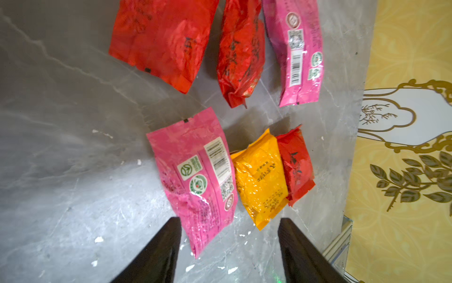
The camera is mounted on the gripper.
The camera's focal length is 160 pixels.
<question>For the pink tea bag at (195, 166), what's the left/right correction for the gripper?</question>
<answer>2.3 centimeters left.</answer>
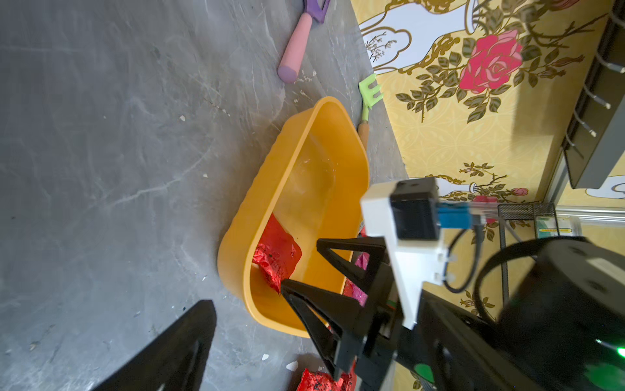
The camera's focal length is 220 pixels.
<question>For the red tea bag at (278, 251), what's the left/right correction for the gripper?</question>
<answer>3.8 centimeters left.</answer>
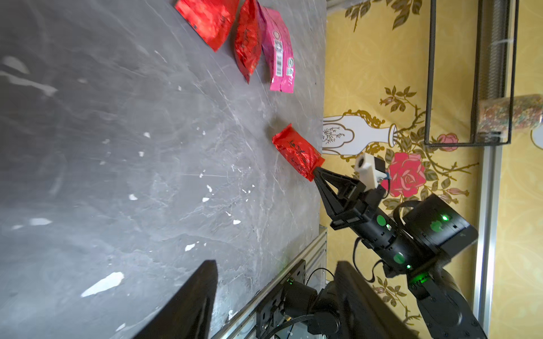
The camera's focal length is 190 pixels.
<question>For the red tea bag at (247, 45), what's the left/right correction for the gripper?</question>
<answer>3.2 centimeters left.</answer>
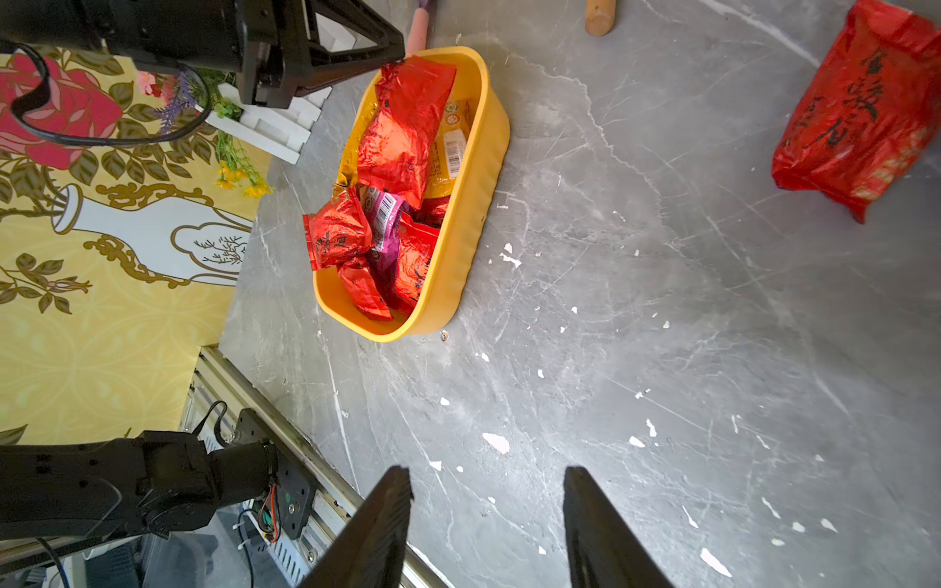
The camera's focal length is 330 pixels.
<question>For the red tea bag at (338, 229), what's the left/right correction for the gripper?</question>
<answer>13.1 centimeters left.</answer>
